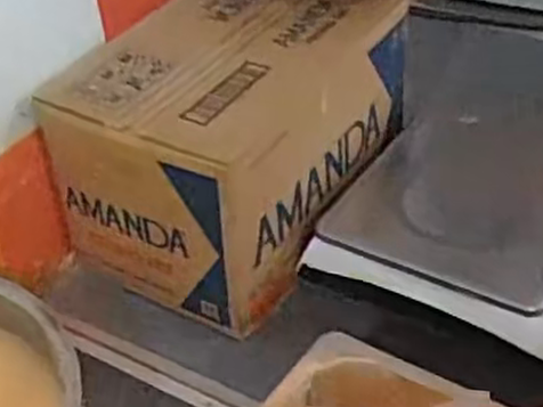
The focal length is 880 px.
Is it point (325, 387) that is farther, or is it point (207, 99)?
point (207, 99)

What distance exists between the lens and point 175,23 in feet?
3.237

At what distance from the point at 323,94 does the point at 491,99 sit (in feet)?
0.883

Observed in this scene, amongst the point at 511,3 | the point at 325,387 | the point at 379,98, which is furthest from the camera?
the point at 511,3

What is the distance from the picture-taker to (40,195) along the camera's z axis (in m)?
0.923

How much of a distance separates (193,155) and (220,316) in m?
0.200

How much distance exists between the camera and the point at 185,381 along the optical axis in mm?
896

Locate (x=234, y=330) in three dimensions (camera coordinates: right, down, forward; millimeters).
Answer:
(-39, 130, 909)

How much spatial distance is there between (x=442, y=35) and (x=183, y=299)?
2.298ft

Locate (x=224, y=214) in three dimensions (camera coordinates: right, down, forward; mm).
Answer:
(-45, 11, 826)

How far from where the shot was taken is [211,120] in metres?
0.832

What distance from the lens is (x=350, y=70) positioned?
963 mm

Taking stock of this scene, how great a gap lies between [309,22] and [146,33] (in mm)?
180

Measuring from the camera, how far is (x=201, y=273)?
2.869ft

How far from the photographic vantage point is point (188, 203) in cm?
83.0

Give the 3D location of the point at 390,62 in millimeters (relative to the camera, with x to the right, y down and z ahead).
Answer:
(136, -162, 1011)

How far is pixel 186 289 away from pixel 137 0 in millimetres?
808

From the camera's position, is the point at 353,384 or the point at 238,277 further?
the point at 238,277

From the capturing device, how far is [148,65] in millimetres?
902

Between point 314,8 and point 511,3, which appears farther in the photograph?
point 511,3

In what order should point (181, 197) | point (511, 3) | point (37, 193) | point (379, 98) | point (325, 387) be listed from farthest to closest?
point (511, 3)
point (379, 98)
point (37, 193)
point (181, 197)
point (325, 387)

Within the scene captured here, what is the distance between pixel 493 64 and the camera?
136.2cm

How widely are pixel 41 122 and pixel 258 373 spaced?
1.104 feet
